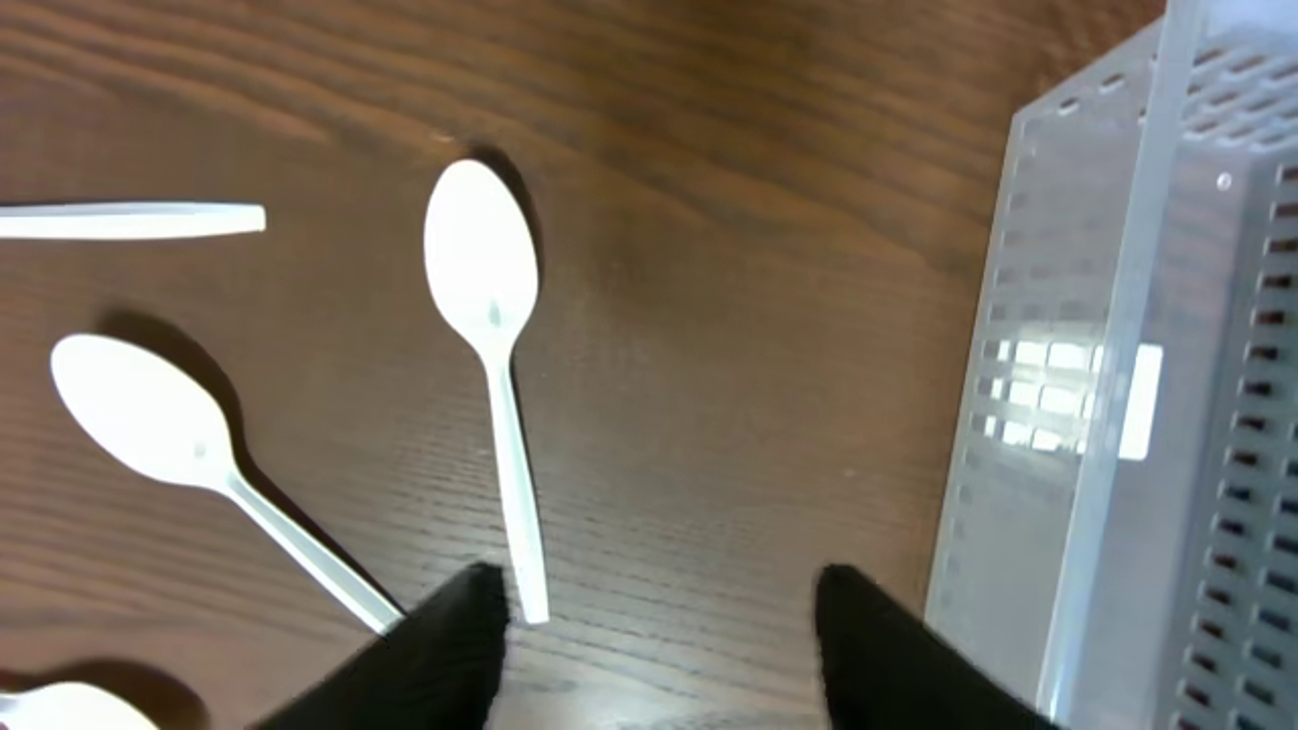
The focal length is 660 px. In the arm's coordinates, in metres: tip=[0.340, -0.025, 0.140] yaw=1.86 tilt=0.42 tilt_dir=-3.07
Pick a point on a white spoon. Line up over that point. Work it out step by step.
White spoon: at (147, 412)
Going straight down, the gripper lands at: (614, 436)
Gap right in the picture: about -0.160 m
Gap up in the picture: about 0.010 m
Picture right, in the arm's axes = (cos(yaw), sin(yaw)) = (cos(1.86), sin(1.86)) = (-0.285, 0.958)
Picture up, in the arm's axes = (-sin(yaw), cos(yaw)) = (-0.958, -0.285)
Move = gap right * picture right + gap up * picture up = -0.160 * (-0.285, 0.958) + 0.010 * (-0.958, -0.285) = (0.036, -0.156) m
Goal = tip + move = (0.340, -0.025) + (0.036, -0.156) = (0.376, -0.181) m
Distance to move = sqrt(0.036^2 + (-0.156)^2) = 0.160 m
Lined up already (within 0.02 m)? 0.160 >= 0.02, so no
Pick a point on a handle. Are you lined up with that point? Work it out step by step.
Handle: at (512, 453)
Going straight down, the gripper lands at: (614, 436)
Gap right in the picture: about -0.037 m
Gap up in the picture: about -0.006 m
Picture right, in the arm's axes = (cos(yaw), sin(yaw)) = (cos(1.86), sin(1.86)) = (-0.285, 0.958)
Picture up, in the arm's axes = (-sin(yaw), cos(yaw)) = (-0.958, -0.285)
Move = gap right * picture right + gap up * picture up = -0.037 * (-0.285, 0.958) + (-0.006) * (-0.958, -0.285) = (0.016, -0.034) m
Goal = tip + move = (0.340, -0.025) + (0.016, -0.034) = (0.356, -0.059) m
Distance to move = sqrt(0.016^2 + (-0.034)^2) = 0.038 m
Lined up (within 0.02 m)? 0.038 >= 0.02, so no
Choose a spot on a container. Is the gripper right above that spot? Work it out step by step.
Container: at (1116, 587)
Going straight down, the gripper lands at: (614, 436)
Gap right in the picture: about 0.205 m
Gap up in the picture: about -0.063 m
Picture right, in the arm's axes = (cos(yaw), sin(yaw)) = (cos(1.86), sin(1.86)) = (-0.285, 0.958)
Picture up, in the arm's axes = (-sin(yaw), cos(yaw)) = (-0.958, -0.285)
Move = gap right * picture right + gap up * picture up = 0.205 * (-0.285, 0.958) + (-0.063) * (-0.958, -0.285) = (0.002, 0.214) m
Goal = tip + move = (0.340, -0.025) + (0.002, 0.214) = (0.342, 0.189) m
Distance to move = sqrt(0.002^2 + 0.214^2) = 0.214 m
Lined up (within 0.02 m)? 0.214 >= 0.02, so no
